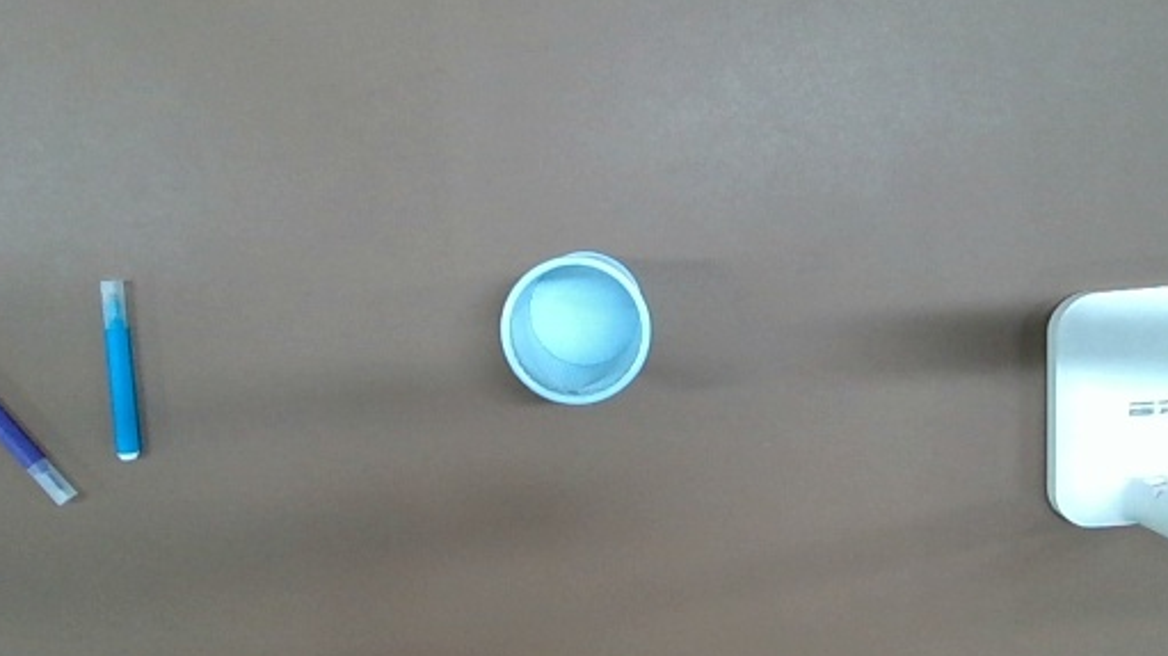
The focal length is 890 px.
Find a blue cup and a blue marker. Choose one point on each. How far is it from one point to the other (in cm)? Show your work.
Blue cup: at (574, 330), depth: about 62.1 cm
Blue marker: at (117, 369), depth: about 63.7 cm
Offset in the image plane: about 33.4 cm
Depth offset = 63.7 - 62.1 = 1.6 cm
Distance = sqrt(offset in the image plane^2 + depth offset^2) = sqrt(33.4^2 + 1.6^2) = 33.4 cm
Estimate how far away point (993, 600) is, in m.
0.660
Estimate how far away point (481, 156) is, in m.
0.608
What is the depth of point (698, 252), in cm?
61.6
